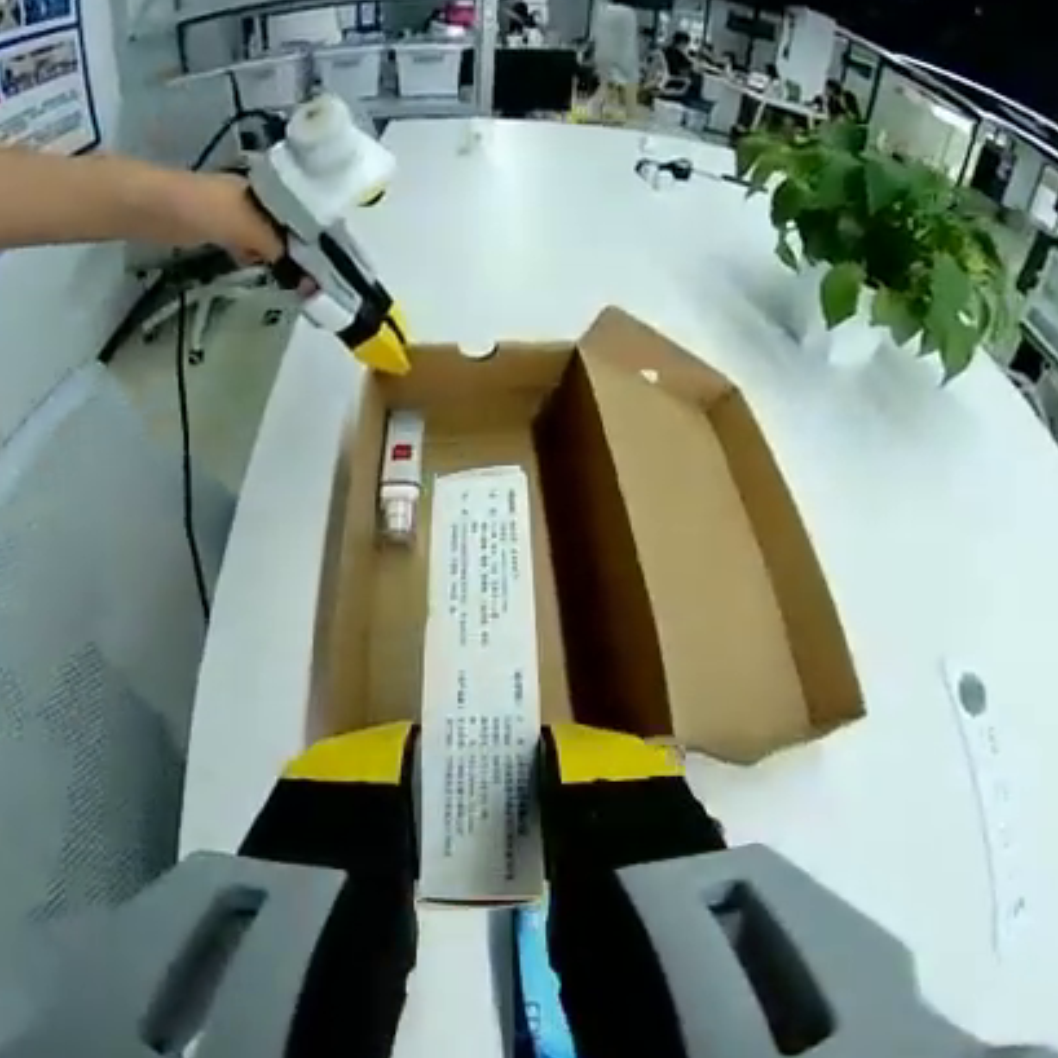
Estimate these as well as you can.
**Question:** How wide is the white label at [482, 691] where the fingers would close on it in inches?
**Answer:** 1.0 inches.

